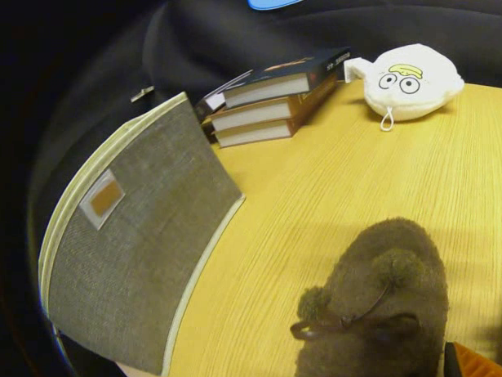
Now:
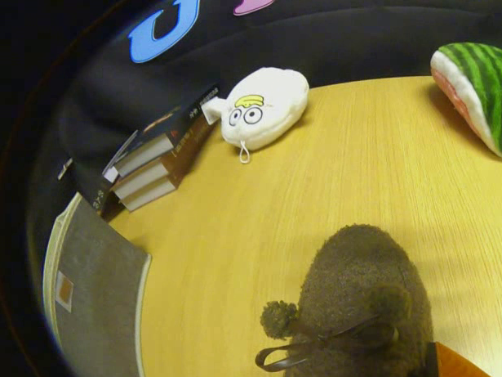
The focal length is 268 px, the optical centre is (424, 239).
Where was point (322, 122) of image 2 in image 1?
[468, 115]
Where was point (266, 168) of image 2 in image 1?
[409, 142]
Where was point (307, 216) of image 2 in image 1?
[468, 203]
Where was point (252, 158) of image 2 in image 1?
[394, 128]
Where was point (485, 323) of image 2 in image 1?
out of view
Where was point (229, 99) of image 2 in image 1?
[379, 63]
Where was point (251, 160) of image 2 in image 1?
[392, 130]
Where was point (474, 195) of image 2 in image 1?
out of view
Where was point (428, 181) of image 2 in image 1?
out of view
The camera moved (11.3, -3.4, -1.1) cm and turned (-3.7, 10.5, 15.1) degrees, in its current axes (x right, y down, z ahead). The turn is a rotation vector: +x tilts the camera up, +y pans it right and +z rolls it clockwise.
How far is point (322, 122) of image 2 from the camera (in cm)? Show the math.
In image 1: (468, 115)
Lens distortion: too large to triangulate
Estimated depth ~ 39.7 cm
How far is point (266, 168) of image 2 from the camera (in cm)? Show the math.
In image 1: (409, 142)
Lens distortion: too large to triangulate
Estimated depth ~ 33.0 cm
